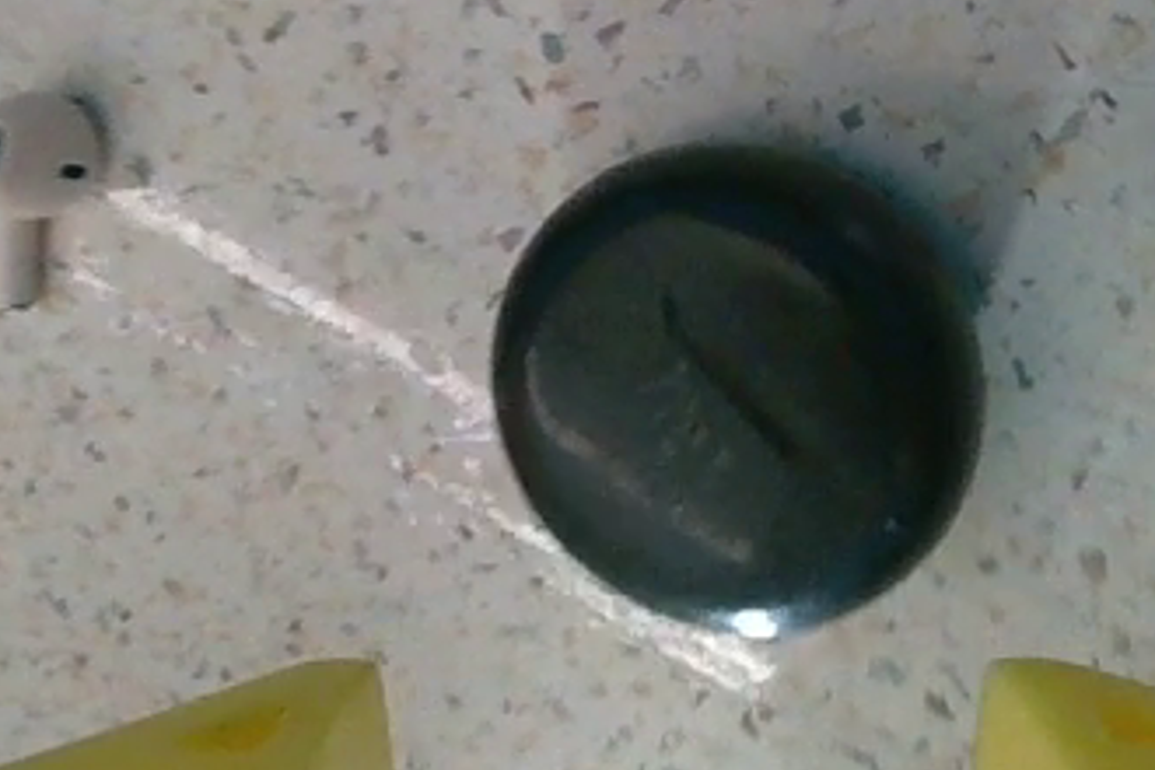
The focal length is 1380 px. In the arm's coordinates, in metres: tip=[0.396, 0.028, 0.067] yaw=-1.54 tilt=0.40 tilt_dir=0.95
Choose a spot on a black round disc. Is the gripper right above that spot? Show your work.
Black round disc: pixel (740, 383)
Going straight down, the gripper lands at: (804, 510)
Offset right in the image: about -0.007 m
Offset up in the image: about 0.011 m
Image right, in the arm's axes = (cos(yaw), sin(yaw)) = (cos(-1.54), sin(-1.54)) = (0.031, -1.000)
Image up, in the arm's axes = (-sin(yaw), cos(yaw)) = (1.000, 0.031)
Move = offset right * image right + offset up * image up = -0.007 * (0.031, -1.000) + 0.011 * (1.000, 0.031) = (0.011, 0.007) m
Goal = tip + move = (0.396, 0.028) + (0.011, 0.007) = (0.407, 0.035) m
Distance to move = sqrt(0.011^2 + 0.007^2) = 0.013 m
Lined up (within 0.02 m)? 0.013 < 0.02, so yes
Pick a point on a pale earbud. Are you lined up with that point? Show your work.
Pale earbud: pixel (33, 176)
Going straight down, the gripper lands at: (804, 510)
Offset right in the image: about -0.095 m
Offset up in the image: about 0.025 m
Image right, in the arm's axes = (cos(yaw), sin(yaw)) = (cos(-1.54), sin(-1.54)) = (0.031, -1.000)
Image up, in the arm's axes = (-sin(yaw), cos(yaw)) = (1.000, 0.031)
Move = offset right * image right + offset up * image up = -0.095 * (0.031, -1.000) + 0.025 * (1.000, 0.031) = (0.022, 0.096) m
Goal = tip + move = (0.396, 0.028) + (0.022, 0.096) = (0.418, 0.124) m
Distance to move = sqrt(0.022^2 + 0.096^2) = 0.098 m
Lined up (within 0.02 m)? 0.098 >= 0.02, so no
